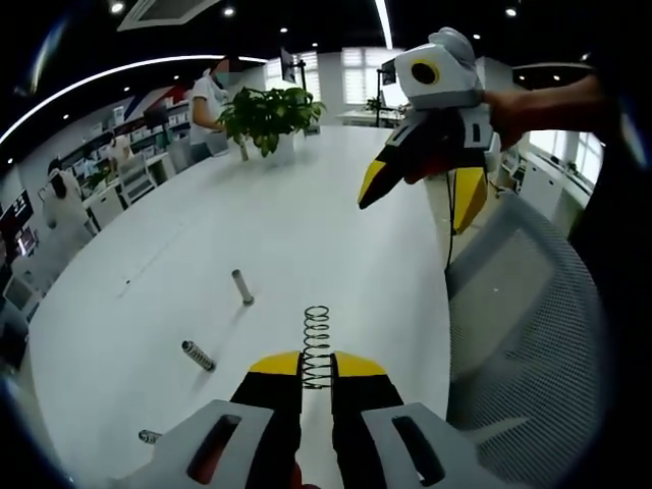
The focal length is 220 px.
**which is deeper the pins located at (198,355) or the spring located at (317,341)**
spring

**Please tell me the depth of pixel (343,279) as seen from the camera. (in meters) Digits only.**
0.31

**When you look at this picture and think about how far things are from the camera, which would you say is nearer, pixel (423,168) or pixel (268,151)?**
pixel (423,168)

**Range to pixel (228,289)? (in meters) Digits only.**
0.30

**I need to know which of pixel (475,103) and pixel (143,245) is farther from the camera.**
pixel (143,245)

